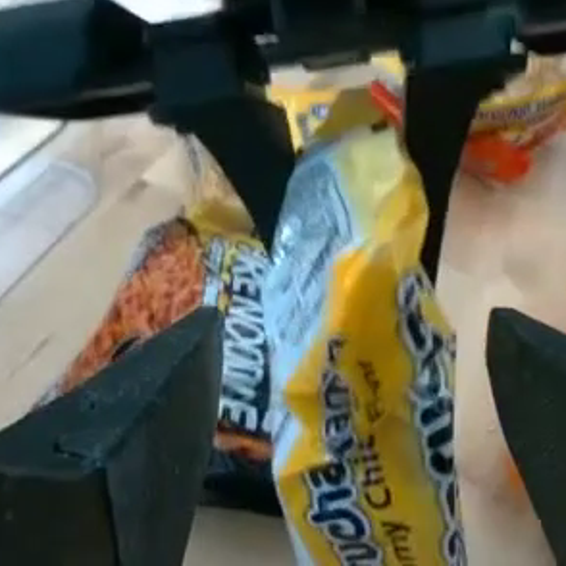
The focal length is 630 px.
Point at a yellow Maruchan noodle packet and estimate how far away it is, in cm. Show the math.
Location: (357, 328)
Edges: (272, 354), (452, 343)
Apparent size = √((452 - 272)² + (354 - 343)²) = 180 px
True size ≈ 3.4 cm
Depth = focal length · true size / apparent size = 630 · 3.4 / 180 = 11.9 cm
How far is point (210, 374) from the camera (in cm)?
9.5
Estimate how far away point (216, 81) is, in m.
0.16
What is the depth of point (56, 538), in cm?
5.0
